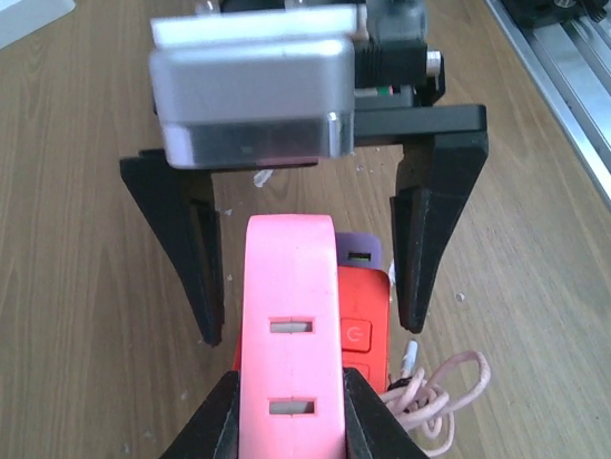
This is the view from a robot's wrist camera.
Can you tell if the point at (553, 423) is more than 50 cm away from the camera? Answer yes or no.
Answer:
no
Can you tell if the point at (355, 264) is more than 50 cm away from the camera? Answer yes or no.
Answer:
no
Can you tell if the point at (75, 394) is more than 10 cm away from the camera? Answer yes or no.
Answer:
yes
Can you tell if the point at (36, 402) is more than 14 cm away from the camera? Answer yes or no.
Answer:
yes
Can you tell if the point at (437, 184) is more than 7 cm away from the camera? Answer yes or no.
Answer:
yes
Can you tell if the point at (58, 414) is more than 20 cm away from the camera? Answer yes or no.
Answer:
yes
